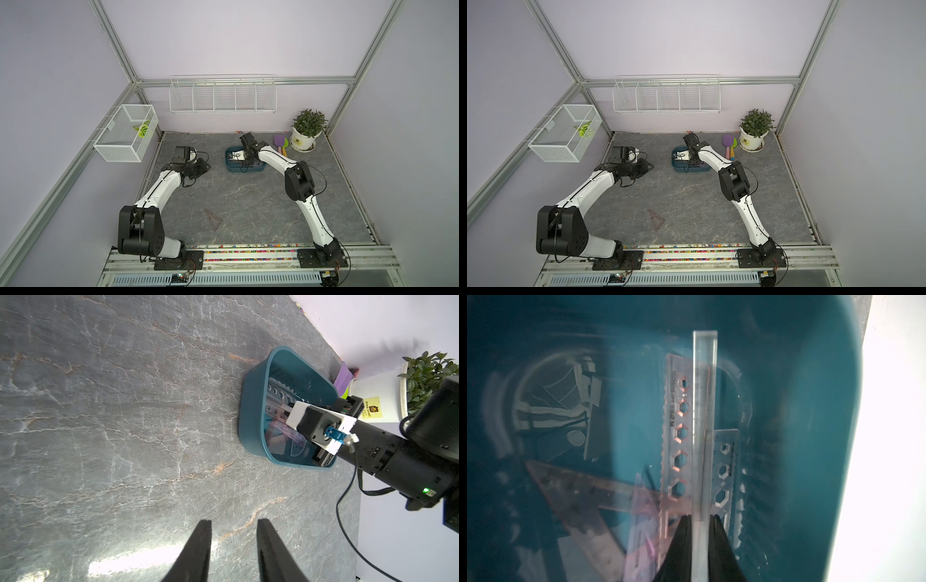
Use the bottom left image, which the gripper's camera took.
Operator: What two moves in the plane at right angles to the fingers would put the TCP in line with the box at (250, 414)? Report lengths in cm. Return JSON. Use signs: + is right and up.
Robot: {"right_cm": 2.8, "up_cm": 1.1}
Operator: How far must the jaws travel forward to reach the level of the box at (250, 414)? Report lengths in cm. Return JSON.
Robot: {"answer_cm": 15.6}
